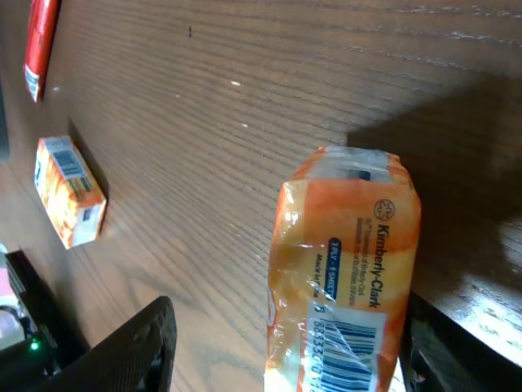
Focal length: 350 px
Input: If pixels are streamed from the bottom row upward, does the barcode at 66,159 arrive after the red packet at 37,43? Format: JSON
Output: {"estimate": "no"}
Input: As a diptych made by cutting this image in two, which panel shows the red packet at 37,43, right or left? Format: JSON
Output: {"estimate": "left"}
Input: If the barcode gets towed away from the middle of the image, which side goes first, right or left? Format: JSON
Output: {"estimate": "left"}
